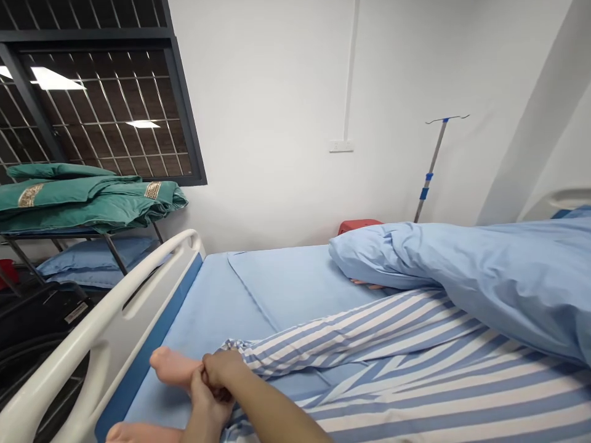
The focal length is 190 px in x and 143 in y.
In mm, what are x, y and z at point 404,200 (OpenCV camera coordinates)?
(819, -211, 1631)

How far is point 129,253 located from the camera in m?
1.082

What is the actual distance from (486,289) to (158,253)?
830 mm

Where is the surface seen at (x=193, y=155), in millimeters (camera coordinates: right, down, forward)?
(-674, -582, 1172)

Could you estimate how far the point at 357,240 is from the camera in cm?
76.4

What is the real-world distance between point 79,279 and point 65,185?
2.916ft

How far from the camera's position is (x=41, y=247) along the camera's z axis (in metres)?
1.151

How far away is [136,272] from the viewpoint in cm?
42.6

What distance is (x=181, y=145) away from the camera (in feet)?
5.734

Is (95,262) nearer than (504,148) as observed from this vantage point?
Yes

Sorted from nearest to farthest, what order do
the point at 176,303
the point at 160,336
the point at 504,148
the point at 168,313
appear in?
1. the point at 160,336
2. the point at 168,313
3. the point at 176,303
4. the point at 504,148

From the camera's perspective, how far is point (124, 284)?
0.381 m

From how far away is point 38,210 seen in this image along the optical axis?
2.416 ft

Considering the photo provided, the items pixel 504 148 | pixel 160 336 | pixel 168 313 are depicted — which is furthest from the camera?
pixel 504 148

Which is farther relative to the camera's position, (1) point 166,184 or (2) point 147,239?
(2) point 147,239

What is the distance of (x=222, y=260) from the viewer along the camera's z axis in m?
0.953

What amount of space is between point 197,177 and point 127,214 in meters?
0.625

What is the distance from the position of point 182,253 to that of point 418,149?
5.361 feet

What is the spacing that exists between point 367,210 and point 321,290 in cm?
120.2

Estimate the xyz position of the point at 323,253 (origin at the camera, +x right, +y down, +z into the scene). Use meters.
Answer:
(0.146, 0.230, 1.068)

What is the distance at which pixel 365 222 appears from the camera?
152.3 centimetres

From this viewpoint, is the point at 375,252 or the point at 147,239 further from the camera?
the point at 147,239

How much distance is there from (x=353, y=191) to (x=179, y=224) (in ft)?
4.832
